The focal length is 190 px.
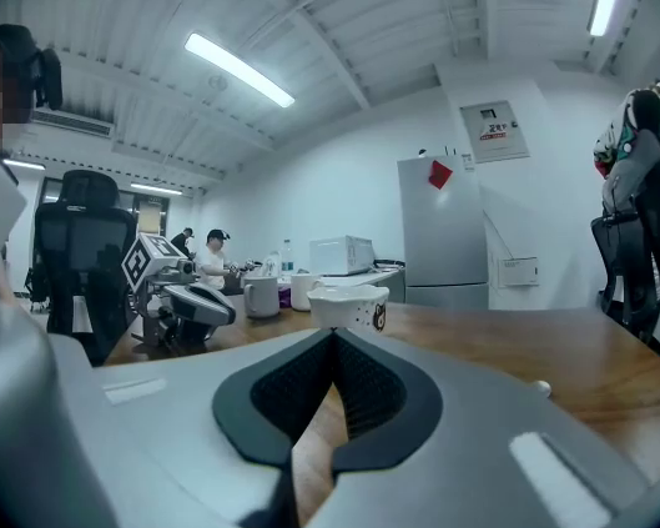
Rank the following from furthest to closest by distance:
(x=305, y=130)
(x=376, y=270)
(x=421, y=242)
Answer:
(x=305, y=130)
(x=376, y=270)
(x=421, y=242)

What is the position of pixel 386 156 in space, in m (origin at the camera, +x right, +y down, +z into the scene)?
(0.562, -1.066, 1.655)

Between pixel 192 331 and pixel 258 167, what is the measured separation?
3.19 m

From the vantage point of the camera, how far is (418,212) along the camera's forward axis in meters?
1.03

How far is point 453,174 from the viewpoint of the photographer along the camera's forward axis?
0.93 metres

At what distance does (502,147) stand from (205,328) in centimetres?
191.3

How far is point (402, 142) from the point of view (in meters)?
1.55

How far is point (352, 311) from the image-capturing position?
190 millimetres

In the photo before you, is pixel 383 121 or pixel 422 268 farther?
pixel 383 121

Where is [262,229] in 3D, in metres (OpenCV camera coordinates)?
(-0.990, -0.499, 2.651)

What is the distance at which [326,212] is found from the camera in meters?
2.05

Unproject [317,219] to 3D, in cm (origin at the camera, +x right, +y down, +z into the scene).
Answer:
(-14.6, -51.4, 211.5)

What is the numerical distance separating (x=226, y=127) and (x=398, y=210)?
8.059ft

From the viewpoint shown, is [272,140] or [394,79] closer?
[394,79]

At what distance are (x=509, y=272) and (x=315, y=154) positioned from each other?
7.743ft

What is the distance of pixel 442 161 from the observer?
0.95 metres

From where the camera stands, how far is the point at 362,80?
148.7cm

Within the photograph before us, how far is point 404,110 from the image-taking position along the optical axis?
4.946 ft

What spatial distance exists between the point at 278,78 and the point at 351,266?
2156 millimetres

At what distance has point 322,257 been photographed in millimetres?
1192

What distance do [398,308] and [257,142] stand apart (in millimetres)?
2973

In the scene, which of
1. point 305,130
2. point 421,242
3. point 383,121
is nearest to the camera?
point 421,242

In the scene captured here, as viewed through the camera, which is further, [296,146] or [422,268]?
[296,146]
